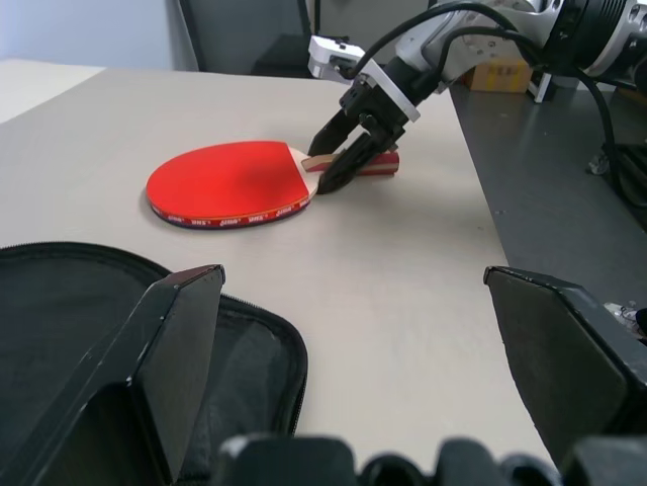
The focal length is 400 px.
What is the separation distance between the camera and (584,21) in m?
0.275

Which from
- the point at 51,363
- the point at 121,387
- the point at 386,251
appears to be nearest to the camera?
the point at 121,387

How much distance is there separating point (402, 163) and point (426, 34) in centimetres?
14.1

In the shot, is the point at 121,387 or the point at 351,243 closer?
the point at 121,387

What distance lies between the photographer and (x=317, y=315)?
271mm

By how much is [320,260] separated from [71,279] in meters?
0.183

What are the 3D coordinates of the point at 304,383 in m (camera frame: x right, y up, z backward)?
(-0.011, -0.079, -0.227)

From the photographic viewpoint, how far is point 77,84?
2.177 feet

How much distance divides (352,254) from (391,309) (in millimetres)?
62

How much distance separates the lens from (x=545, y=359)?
78 mm

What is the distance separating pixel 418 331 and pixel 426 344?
0.035ft

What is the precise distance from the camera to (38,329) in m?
0.253

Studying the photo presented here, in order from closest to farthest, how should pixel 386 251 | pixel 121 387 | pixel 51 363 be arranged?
pixel 121 387 < pixel 51 363 < pixel 386 251

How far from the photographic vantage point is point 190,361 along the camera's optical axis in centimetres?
7.6

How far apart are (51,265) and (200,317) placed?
0.277 metres

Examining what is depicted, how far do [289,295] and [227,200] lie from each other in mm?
120

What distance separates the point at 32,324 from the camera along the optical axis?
0.840 feet

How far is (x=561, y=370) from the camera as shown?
73 mm

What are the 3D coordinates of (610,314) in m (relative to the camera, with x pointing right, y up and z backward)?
(0.051, -0.012, -0.069)

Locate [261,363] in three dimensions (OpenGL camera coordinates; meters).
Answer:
(-0.037, -0.071, -0.236)

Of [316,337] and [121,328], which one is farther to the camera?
[316,337]

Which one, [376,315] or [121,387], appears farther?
[376,315]

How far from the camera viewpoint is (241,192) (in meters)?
0.367
